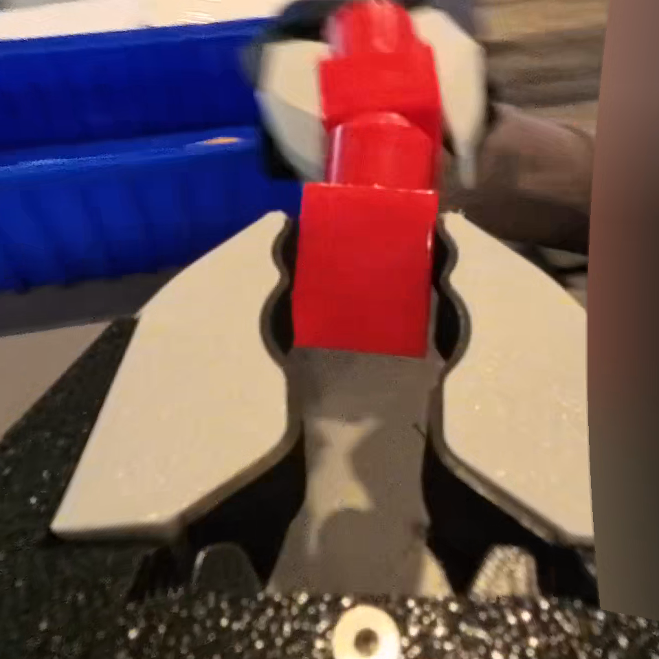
Estimate how far from the lens the surface at <130, 87> is.
A: 86cm
B: 34cm
C: 136cm
D: 54cm
Answer: D
camera to the surface at <115, 194> distance pls
A: 36cm
B: 50cm
Answer: A
how far is it the surface at <168, 219> to the surface at <115, 194>
A: 8cm
B: 4cm
C: 2cm
Answer: B
How far away from the viewer does the surface at <12, 319> sit?
A: 39cm
B: 21cm
Answer: A
The surface at <362, 125> and the surface at <220, 130>: which is further from the camera?
A: the surface at <220, 130>
B: the surface at <362, 125>
Answer: A
